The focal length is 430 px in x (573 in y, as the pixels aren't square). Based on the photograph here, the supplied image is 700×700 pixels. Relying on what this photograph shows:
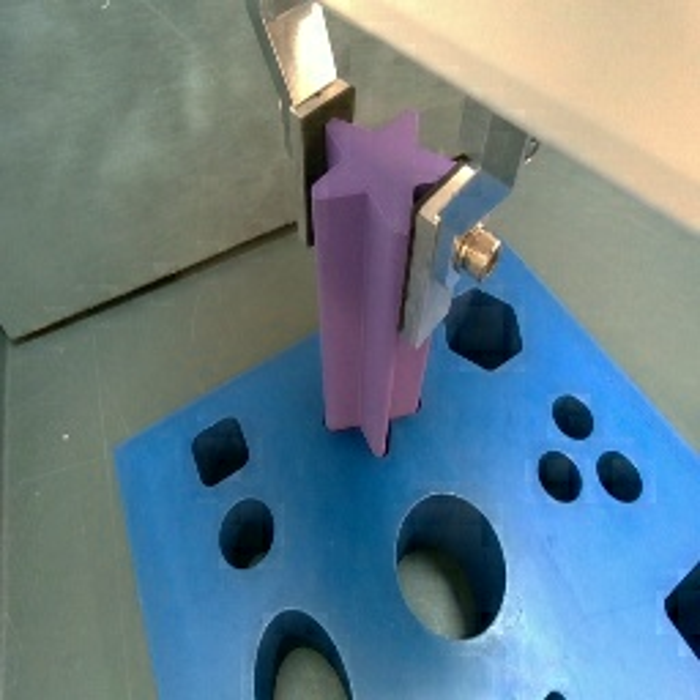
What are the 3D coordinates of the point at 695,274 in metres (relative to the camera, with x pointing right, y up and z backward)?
(0.262, 0.044, -0.314)

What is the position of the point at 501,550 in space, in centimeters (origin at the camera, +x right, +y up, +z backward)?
(6.4, -6.0, -17.1)

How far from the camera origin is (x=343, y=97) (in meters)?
0.14

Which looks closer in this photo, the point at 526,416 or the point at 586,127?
the point at 586,127

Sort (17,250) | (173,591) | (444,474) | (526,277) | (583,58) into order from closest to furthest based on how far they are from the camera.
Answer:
(583,58) → (173,591) → (444,474) → (526,277) → (17,250)

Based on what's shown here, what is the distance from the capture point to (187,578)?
16.6cm

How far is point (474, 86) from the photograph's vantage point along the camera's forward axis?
73 millimetres

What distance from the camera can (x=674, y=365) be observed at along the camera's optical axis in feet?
0.90

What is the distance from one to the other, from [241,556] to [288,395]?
5.9 centimetres

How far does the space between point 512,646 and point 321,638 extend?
0.234 feet

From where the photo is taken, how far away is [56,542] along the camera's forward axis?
223 mm

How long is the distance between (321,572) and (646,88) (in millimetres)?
150

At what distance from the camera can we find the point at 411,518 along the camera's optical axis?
18.3 cm

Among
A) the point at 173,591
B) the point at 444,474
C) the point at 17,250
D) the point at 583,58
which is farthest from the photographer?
the point at 17,250

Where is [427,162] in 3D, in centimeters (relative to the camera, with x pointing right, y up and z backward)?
(2.6, 4.4, -13.1)

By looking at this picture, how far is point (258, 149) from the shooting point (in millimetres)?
329

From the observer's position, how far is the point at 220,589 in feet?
0.54

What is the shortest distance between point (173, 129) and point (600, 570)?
0.32 meters

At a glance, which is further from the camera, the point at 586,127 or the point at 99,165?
the point at 99,165

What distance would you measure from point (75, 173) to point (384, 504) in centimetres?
26.9

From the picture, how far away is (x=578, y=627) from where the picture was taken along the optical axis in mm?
156

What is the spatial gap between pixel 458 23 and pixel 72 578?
0.808 feet

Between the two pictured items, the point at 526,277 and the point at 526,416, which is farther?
the point at 526,277
